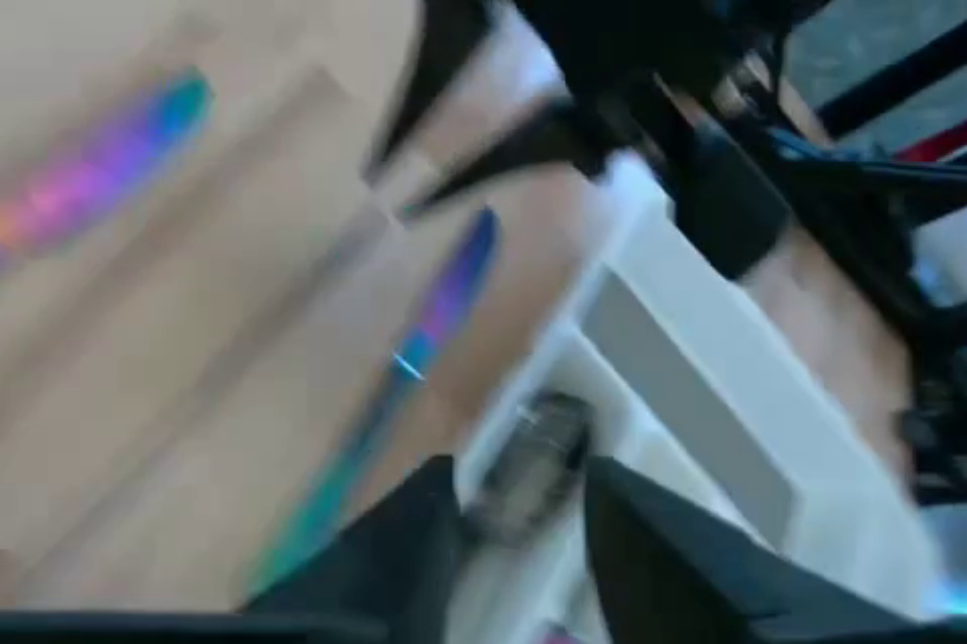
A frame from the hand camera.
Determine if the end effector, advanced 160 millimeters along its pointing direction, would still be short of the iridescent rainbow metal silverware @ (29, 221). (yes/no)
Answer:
No
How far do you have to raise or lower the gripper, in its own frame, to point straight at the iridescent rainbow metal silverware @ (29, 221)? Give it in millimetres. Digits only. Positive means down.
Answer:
-29
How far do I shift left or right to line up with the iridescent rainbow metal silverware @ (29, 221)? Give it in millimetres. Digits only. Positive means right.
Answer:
-146
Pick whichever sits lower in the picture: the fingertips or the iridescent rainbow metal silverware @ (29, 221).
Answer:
The fingertips
